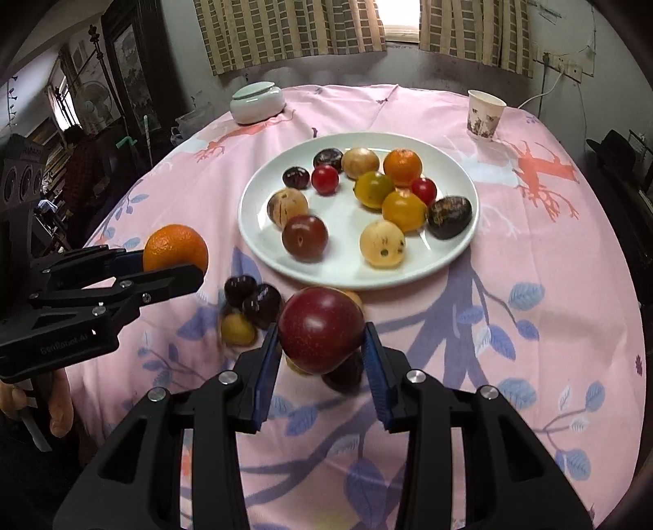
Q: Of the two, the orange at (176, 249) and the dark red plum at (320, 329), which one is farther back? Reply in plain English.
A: Comparing the dark red plum at (320, 329) and the orange at (176, 249), the more distant object is the orange.
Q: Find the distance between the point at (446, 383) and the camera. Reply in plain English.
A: The point at (446, 383) lies at roughly 151 millimetres from the camera.
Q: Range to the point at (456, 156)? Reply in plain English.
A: By my estimate, the point at (456, 156) is 314 millimetres from the camera.
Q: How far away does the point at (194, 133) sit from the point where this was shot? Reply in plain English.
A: The depth at the point at (194, 133) is 962 millimetres.
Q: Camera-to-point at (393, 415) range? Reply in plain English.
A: The point at (393, 415) is at a depth of 63 millimetres.
